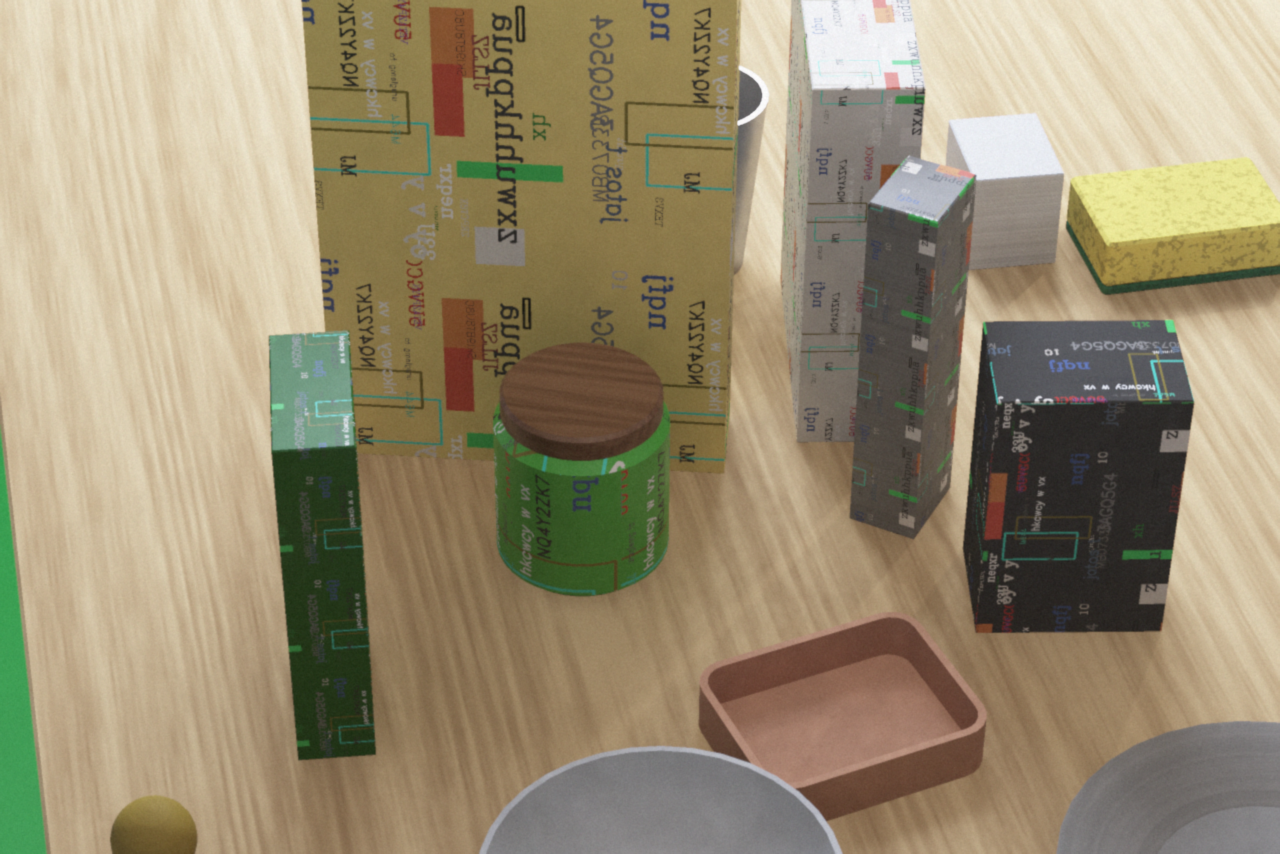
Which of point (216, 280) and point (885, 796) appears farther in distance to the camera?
point (216, 280)

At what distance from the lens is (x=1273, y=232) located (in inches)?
71.03

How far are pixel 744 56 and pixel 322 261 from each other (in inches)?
19.34

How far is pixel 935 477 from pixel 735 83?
24.6 centimetres

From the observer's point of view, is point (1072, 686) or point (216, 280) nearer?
point (1072, 686)

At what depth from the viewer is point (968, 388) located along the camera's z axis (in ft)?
5.702

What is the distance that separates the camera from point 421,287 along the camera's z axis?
161.6 centimetres

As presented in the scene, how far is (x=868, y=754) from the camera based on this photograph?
4.931 ft

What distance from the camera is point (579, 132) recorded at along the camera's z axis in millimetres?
1550

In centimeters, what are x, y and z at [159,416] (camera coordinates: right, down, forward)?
(-26.5, -0.6, 171.5)

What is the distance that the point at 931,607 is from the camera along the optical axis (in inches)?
62.69

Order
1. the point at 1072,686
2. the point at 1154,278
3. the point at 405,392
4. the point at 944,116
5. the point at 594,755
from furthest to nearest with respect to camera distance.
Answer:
1. the point at 944,116
2. the point at 1154,278
3. the point at 405,392
4. the point at 1072,686
5. the point at 594,755

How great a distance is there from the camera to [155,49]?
79.51 inches

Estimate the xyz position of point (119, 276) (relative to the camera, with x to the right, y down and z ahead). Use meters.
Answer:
(-0.304, -0.088, 1.819)

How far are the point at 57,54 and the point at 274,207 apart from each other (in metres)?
0.235

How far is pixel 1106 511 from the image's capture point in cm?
152.8

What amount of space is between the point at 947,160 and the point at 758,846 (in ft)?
1.840
